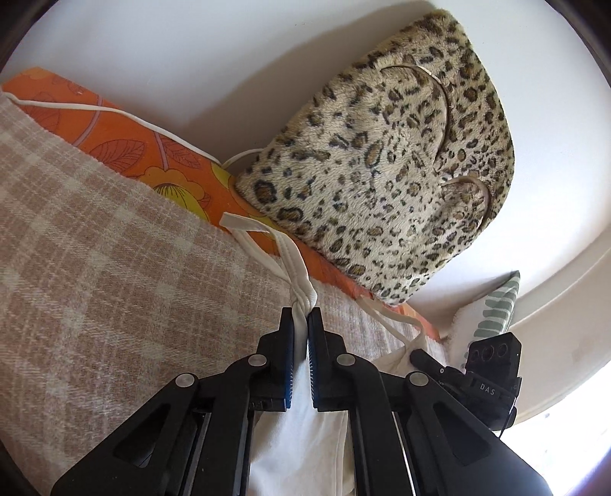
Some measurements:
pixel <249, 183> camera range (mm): 222
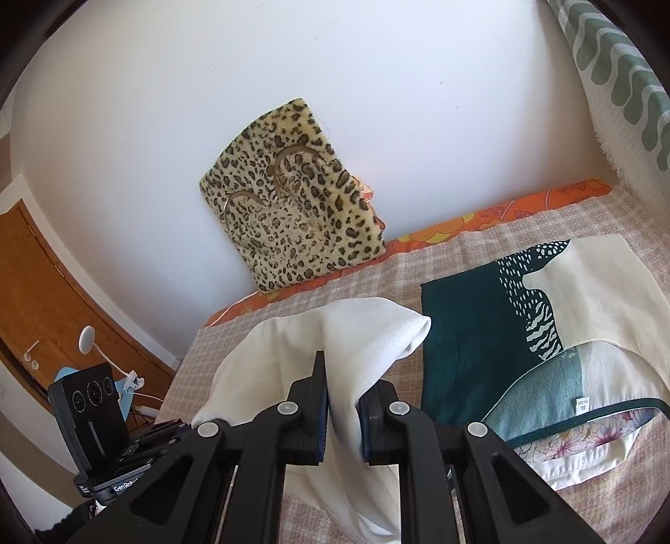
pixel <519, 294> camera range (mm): 198
